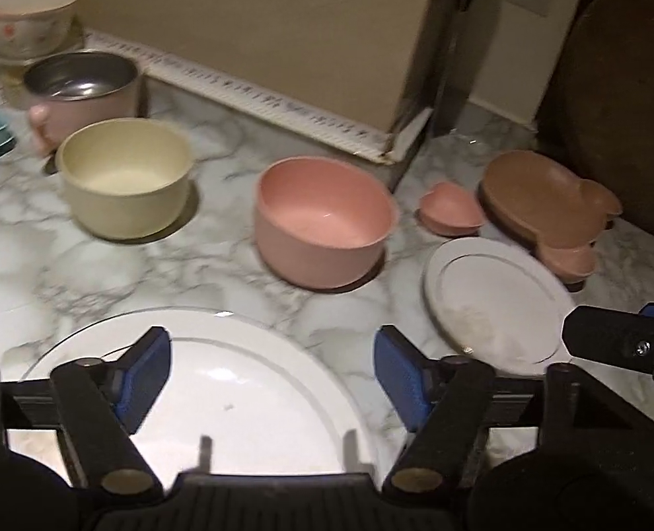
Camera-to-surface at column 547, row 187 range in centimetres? It's 58.8 cm away.
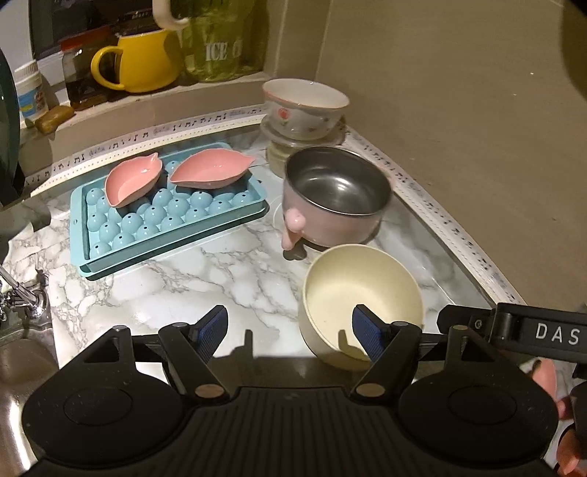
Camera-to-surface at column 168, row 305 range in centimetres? It's 24.7 cm away.
